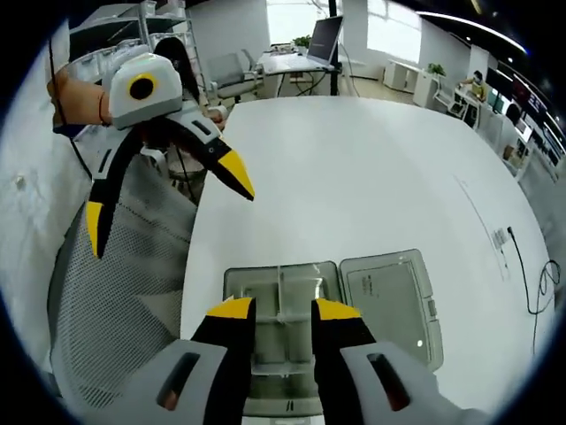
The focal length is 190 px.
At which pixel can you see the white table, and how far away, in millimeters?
(354, 158), 349 millimeters

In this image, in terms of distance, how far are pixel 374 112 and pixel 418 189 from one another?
1.192 feet

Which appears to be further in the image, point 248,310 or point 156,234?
point 156,234

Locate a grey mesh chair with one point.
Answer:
[115,311]

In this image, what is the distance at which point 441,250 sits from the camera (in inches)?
8.49

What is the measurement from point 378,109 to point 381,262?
1.902 ft

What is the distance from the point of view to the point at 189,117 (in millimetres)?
158

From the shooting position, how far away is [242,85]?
6.718 feet

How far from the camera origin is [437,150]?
14.66 inches

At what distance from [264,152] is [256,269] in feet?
0.891

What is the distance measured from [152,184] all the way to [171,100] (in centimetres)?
14.9

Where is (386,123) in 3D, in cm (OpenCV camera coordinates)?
(31.0, -27.9, 45.0)

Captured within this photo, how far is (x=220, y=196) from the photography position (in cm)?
31.5

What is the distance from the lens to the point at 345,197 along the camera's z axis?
0.291 metres

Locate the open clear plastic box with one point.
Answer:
[241, 281]

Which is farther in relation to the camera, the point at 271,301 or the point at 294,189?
the point at 294,189

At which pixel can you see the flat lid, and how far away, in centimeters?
(390, 305), 16.5 centimeters

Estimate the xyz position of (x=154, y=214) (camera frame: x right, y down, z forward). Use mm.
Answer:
(-197, -2, 235)

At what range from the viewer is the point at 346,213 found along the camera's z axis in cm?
27.3

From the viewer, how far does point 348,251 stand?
23.6 cm

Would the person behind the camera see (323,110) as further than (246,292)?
Yes
